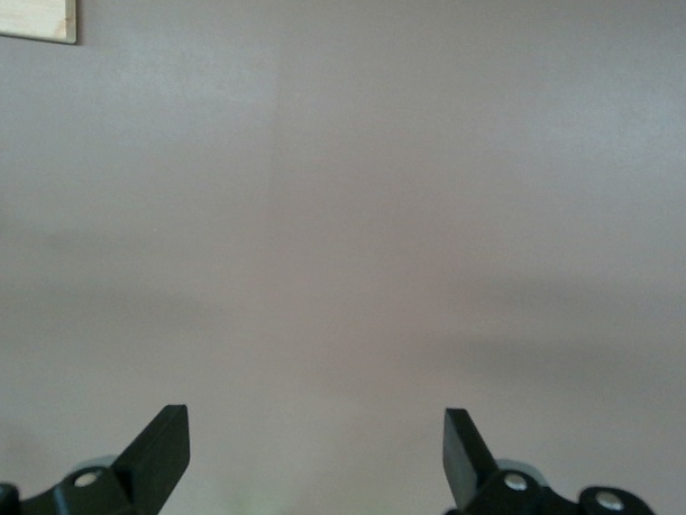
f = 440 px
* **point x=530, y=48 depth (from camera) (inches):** 18.3
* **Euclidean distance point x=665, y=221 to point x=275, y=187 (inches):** 18.0
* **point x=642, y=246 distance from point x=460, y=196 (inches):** 8.8
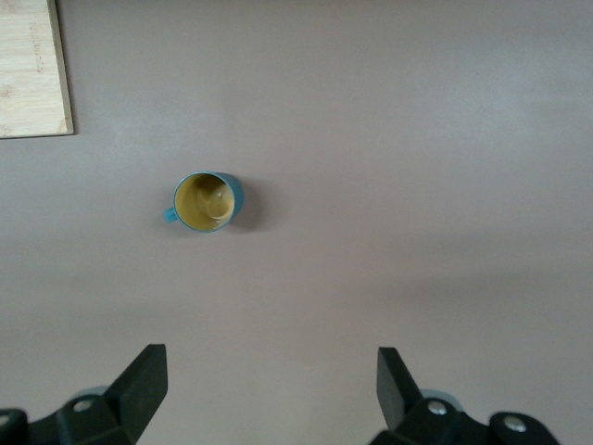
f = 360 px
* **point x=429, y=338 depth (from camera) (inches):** 23.7
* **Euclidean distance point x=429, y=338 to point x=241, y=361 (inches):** 12.6
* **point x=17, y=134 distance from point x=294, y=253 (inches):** 18.3
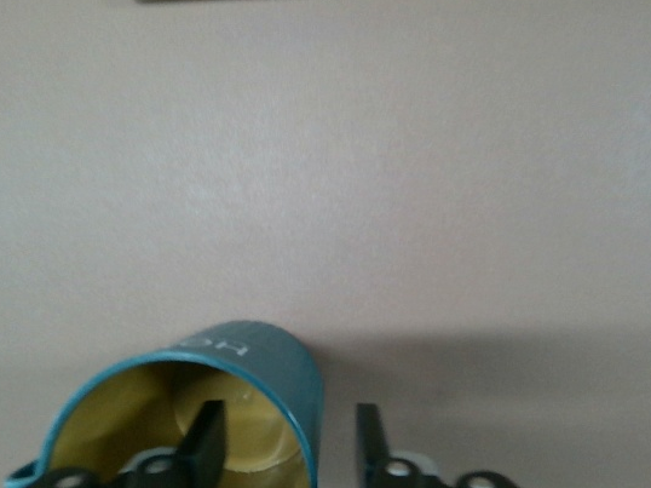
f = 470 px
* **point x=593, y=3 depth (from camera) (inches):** 9.0
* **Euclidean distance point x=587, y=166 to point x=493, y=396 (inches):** 4.7
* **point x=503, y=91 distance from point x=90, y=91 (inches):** 8.1
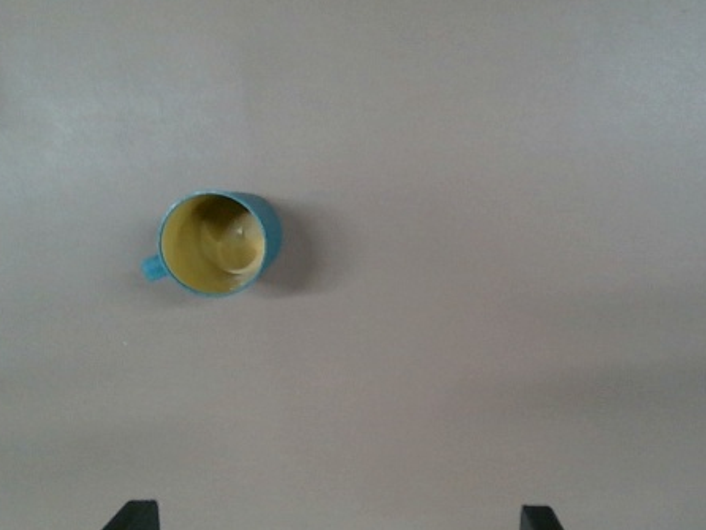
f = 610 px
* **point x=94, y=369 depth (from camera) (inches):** 23.2
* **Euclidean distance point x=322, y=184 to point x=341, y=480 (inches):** 11.3
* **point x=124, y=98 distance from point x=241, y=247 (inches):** 6.5
